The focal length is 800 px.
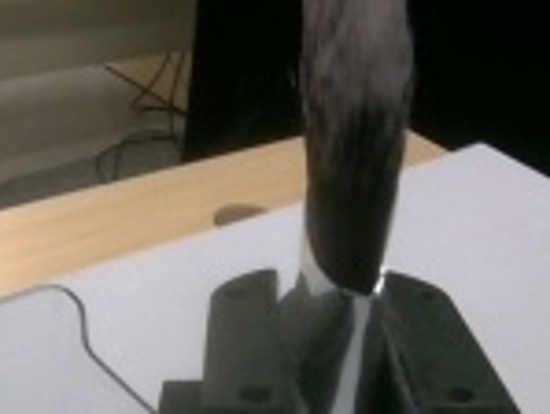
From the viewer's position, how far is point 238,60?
151.8cm

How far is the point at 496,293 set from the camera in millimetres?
489

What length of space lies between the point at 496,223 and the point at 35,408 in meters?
0.398

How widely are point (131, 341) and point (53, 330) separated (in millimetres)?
138

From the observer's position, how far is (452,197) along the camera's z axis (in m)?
0.591

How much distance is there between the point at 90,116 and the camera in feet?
6.719

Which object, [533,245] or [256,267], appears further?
[533,245]

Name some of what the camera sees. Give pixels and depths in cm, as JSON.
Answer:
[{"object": "brush", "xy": [356, 101], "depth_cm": 6.8}]

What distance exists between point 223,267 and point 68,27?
4.560 ft

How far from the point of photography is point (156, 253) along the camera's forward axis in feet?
1.484

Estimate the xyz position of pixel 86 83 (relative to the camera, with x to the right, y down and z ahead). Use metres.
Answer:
(-0.473, -0.305, 2.028)

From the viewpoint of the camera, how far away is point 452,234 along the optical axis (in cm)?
54.3

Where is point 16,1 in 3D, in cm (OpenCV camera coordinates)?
(-50.7, -39.6, 159.2)

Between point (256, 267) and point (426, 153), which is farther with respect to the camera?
point (426, 153)

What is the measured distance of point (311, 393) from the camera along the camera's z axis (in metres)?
0.087

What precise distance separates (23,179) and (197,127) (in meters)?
0.536

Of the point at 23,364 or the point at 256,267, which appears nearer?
the point at 23,364

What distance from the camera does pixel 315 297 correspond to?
82 millimetres
